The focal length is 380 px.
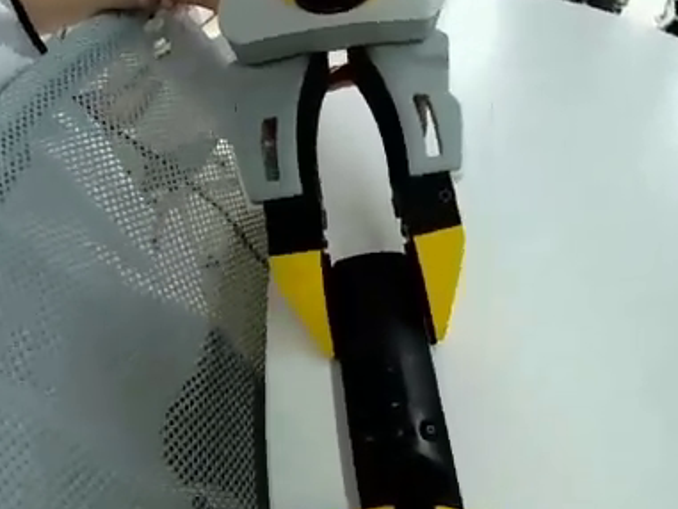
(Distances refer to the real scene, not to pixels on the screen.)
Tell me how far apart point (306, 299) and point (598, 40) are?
56.9 centimetres

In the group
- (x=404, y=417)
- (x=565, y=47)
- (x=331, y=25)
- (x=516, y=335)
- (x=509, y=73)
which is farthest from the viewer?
(x=565, y=47)

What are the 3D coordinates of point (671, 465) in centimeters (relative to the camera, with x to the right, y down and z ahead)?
(15.2, 9.1, 10.1)

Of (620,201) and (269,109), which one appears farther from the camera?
(620,201)

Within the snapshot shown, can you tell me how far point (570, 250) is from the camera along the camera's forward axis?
0.181 metres

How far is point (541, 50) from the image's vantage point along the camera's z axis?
350 mm

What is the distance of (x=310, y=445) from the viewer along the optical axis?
0.142 metres

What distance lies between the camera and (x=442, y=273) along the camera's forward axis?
0.493 feet

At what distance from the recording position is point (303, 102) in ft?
0.468

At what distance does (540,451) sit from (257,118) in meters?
0.179

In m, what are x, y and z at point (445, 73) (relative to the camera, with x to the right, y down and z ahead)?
(0.038, -0.073, 0.132)

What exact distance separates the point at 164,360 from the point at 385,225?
13.3 centimetres

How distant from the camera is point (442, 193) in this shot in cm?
14.6

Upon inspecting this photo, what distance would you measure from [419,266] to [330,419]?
75 millimetres

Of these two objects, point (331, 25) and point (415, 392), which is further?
point (415, 392)

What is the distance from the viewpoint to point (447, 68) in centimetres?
13.1

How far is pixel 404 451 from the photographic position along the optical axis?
0.409 ft

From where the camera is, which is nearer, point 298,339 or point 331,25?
point 331,25

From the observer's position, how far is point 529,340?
15.4 cm

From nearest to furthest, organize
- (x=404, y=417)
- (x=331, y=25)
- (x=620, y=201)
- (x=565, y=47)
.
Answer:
(x=331, y=25) → (x=404, y=417) → (x=620, y=201) → (x=565, y=47)

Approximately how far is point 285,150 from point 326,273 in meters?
0.054

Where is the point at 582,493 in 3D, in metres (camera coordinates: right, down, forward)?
(0.099, 0.097, 0.107)

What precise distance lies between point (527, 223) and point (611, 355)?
0.088 metres
